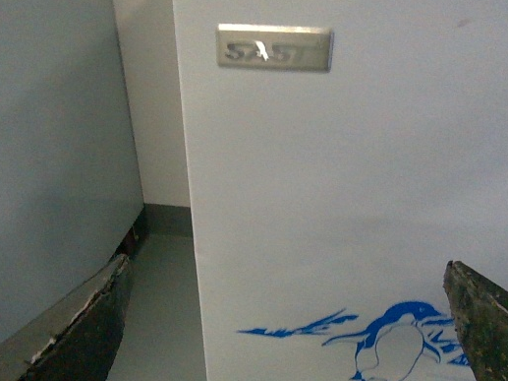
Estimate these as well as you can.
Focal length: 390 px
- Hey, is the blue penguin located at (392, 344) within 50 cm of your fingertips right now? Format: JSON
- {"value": true}
